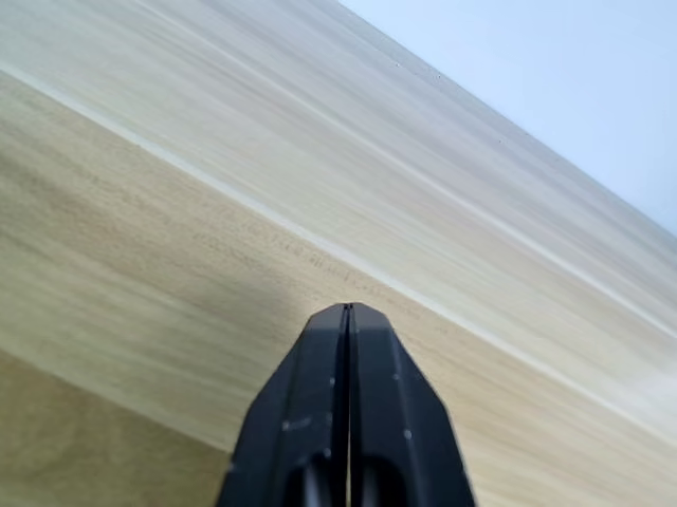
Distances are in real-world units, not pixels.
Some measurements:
A straight line from the point at column 334, row 230 to the point at column 167, row 275 would be 74 mm long.
As the crow flies, the point at column 144, row 194 to the point at column 257, row 224 is 41 mm.
The point at column 202, row 192 has a depth from the camera of 129 mm.
Behind the point at column 385, row 324, at a greater camera distance, sits the point at column 257, row 224, by 48 mm.
